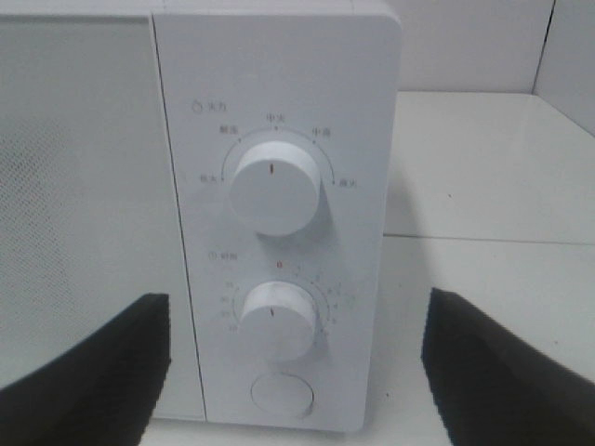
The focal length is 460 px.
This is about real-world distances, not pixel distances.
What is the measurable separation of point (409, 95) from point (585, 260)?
1.951 feet

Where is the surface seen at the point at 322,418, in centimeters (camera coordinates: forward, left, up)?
(26.9, -1.4, -12.3)

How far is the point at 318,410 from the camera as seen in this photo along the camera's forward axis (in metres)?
0.266

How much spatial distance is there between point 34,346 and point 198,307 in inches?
4.07

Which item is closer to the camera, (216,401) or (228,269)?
(228,269)

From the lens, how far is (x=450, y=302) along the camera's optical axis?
4.26 inches

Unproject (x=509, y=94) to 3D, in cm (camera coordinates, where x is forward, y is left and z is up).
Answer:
(98.4, -44.4, 23.3)

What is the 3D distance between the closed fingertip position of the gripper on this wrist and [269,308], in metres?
0.094

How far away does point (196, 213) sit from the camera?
0.695 feet

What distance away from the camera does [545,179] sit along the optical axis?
614mm

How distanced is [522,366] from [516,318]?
0.340 m

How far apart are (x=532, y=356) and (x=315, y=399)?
196mm

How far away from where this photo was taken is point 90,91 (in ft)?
0.628

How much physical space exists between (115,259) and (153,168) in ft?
0.184

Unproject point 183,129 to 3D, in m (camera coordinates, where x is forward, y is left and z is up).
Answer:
(0.195, 0.048, 0.032)

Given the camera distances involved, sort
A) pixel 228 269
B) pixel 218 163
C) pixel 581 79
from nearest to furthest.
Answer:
pixel 218 163
pixel 228 269
pixel 581 79

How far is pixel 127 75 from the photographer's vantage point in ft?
0.614

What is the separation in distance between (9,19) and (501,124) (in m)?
0.790

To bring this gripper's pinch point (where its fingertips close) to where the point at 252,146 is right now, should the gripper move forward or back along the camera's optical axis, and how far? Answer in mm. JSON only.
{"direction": "forward", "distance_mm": 74}

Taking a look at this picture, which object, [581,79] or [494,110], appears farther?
[494,110]

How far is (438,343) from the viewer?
0.111 metres

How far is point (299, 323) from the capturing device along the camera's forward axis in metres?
0.215

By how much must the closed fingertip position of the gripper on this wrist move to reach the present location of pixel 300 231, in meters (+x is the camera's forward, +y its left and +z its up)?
(0.091, -0.001, 0.019)

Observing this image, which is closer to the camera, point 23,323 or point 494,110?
point 23,323

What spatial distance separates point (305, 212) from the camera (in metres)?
0.188

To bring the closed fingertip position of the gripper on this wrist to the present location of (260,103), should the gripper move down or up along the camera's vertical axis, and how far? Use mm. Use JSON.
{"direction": "up", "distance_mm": 72}

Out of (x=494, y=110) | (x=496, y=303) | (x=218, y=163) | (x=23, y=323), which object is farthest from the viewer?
(x=494, y=110)
